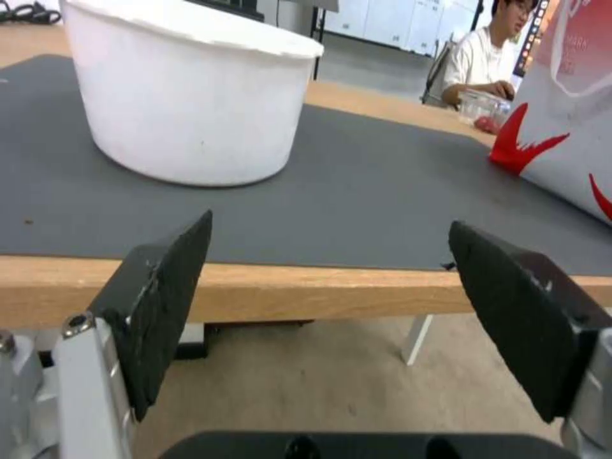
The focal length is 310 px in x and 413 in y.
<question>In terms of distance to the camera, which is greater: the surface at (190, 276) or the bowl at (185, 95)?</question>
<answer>the bowl at (185, 95)</answer>
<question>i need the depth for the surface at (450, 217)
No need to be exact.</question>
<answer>roughly 33 centimeters</answer>
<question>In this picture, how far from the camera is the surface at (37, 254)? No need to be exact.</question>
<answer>roughly 17 centimeters</answer>
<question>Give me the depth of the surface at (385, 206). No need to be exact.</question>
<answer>roughly 31 centimeters</answer>
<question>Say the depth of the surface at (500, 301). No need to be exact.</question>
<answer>roughly 10 centimeters</answer>
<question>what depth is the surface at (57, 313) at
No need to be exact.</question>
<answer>roughly 17 centimeters</answer>
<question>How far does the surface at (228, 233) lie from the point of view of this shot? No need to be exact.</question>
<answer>roughly 23 centimeters</answer>
